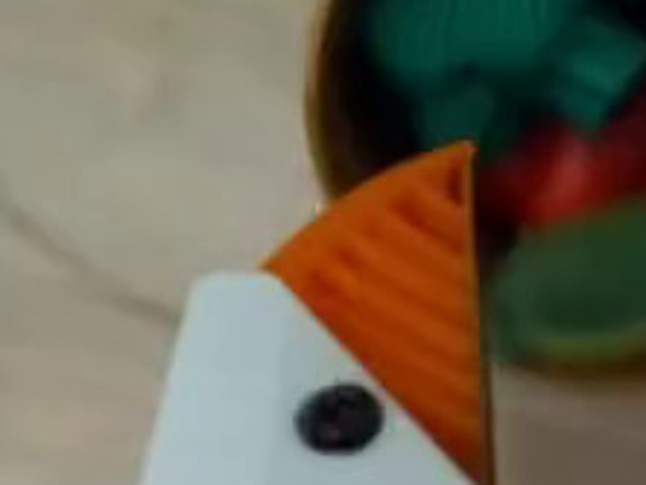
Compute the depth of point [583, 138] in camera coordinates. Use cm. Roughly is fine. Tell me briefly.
From the viewpoint of this photo, point [583, 138] is 26 cm away.
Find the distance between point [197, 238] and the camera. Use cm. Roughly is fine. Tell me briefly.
The distance between the lens and point [197, 238] is 34 cm.
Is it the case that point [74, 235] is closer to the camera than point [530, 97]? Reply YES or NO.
NO
